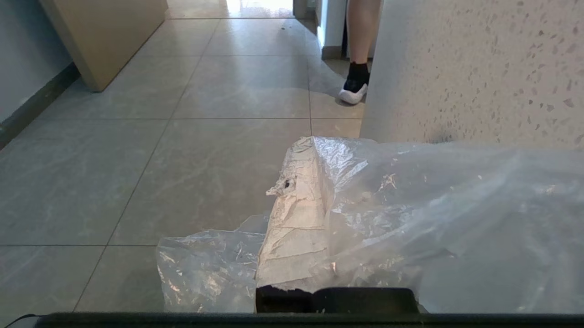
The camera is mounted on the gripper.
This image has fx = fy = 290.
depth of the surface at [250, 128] 1257 millimetres
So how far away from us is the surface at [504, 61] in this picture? 170 millimetres
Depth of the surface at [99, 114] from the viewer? 1336 millimetres
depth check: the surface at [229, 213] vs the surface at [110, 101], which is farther the surface at [110, 101]
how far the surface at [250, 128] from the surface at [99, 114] 712 millimetres
